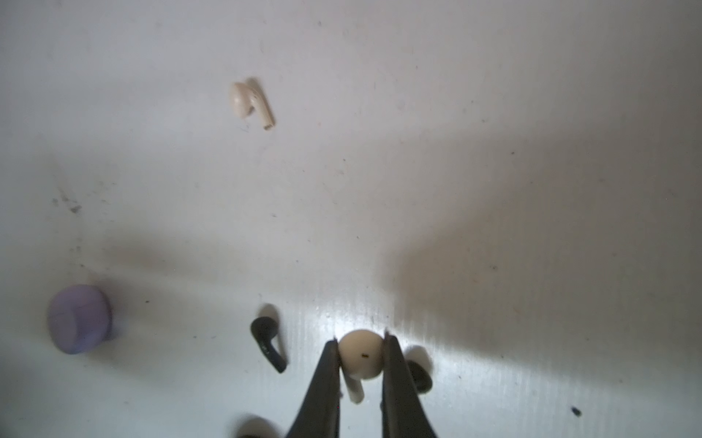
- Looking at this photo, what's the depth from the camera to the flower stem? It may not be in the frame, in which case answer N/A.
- N/A
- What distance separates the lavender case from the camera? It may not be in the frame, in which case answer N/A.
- About 179mm
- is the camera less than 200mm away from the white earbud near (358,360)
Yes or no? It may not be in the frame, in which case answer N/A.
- Yes
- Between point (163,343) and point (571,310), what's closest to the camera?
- Point (571,310)
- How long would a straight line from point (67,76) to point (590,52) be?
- About 359mm
